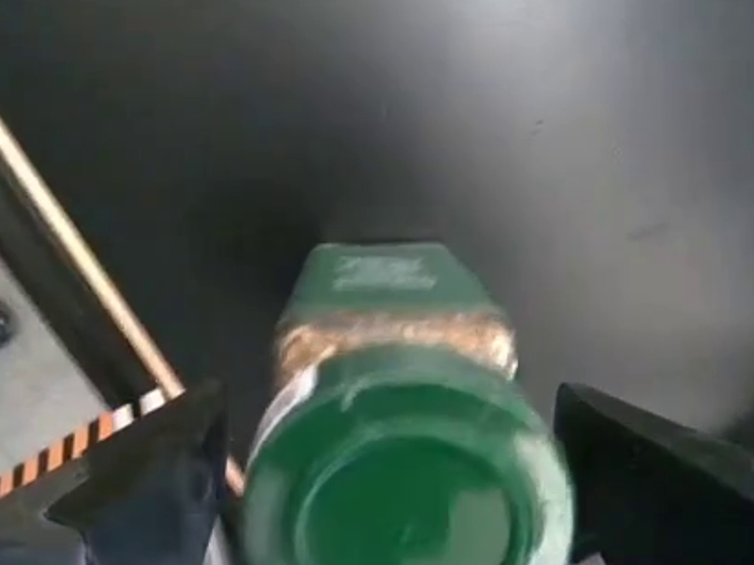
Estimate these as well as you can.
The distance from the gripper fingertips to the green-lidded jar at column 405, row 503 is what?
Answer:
~3.0 cm
